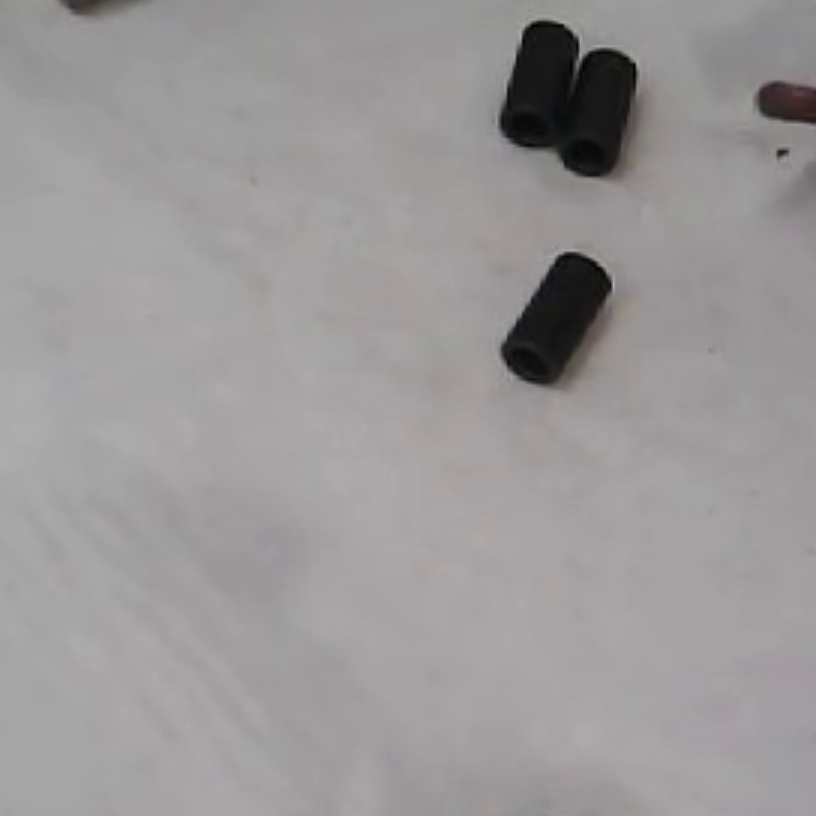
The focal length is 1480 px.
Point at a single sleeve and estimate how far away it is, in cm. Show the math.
Position in the image: (553, 316)
Edge pixels: (521, 376), (593, 261)
Apparent span = sqrt((593 - 521)^2 + (376 - 261)^2) = 136 px
True span ≈ 3.7 cm
Depth = focal length * true span / apparent span = 1480 * 3.7 / 136 = 40.3 cm
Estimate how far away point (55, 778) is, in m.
0.35
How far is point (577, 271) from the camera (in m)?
0.41
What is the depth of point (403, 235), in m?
0.43
